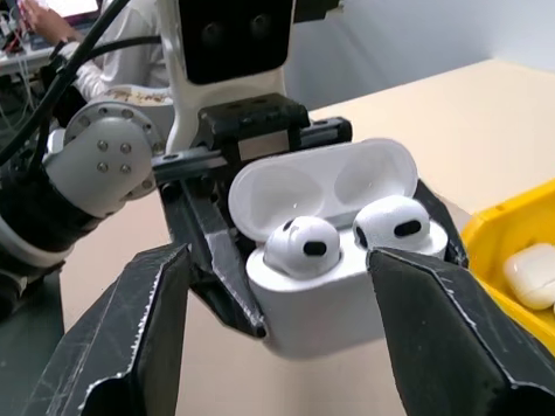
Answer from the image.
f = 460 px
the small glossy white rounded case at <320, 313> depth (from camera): 11.3 cm.
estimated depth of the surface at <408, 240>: 11.8 cm.
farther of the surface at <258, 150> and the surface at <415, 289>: The surface at <258, 150>.
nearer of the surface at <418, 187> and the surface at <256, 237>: The surface at <256, 237>.
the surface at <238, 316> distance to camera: 11.8 cm.
